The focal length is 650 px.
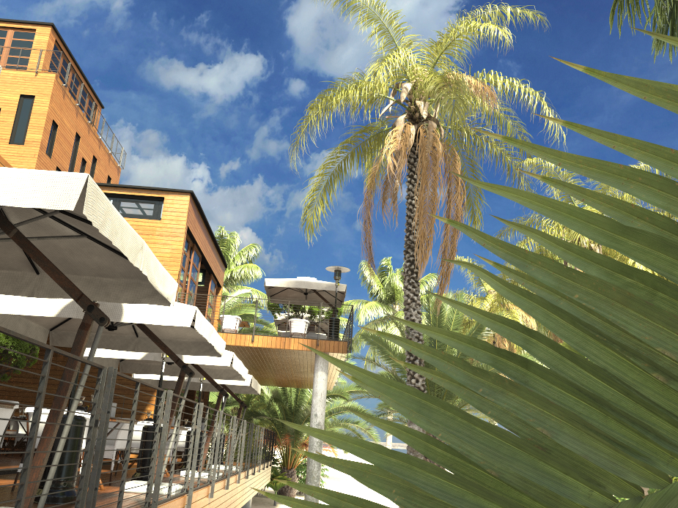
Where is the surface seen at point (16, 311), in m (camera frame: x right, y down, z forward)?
(-3.22, 0.57, 6.50)

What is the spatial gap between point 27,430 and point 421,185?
9.42 m

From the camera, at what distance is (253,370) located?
73.8ft

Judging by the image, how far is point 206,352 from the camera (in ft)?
29.0

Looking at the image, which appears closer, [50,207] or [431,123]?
[50,207]

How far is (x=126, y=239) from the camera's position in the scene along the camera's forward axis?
4.07m

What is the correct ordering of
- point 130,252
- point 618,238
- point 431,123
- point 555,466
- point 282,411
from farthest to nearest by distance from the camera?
point 282,411, point 431,123, point 130,252, point 555,466, point 618,238

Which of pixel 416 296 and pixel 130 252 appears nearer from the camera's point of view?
pixel 130 252

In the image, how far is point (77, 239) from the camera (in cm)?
516

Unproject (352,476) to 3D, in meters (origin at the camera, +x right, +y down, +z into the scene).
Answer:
(0.01, 0.19, 0.57)

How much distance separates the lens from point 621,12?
28.5 ft

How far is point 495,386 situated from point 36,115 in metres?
30.2

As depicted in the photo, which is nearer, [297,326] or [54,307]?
[54,307]

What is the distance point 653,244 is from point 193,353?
883cm

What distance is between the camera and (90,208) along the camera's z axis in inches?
134

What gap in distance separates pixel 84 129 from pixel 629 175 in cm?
3406

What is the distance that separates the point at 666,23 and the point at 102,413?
11.6 metres

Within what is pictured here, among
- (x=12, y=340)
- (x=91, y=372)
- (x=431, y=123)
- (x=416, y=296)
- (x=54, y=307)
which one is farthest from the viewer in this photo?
(x=91, y=372)

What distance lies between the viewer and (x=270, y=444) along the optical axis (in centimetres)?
2076

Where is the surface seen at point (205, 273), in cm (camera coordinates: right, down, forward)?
(-516, 75, 2515)

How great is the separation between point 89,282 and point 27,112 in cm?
2508

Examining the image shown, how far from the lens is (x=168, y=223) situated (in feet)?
58.0

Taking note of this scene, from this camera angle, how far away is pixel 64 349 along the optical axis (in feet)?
54.5
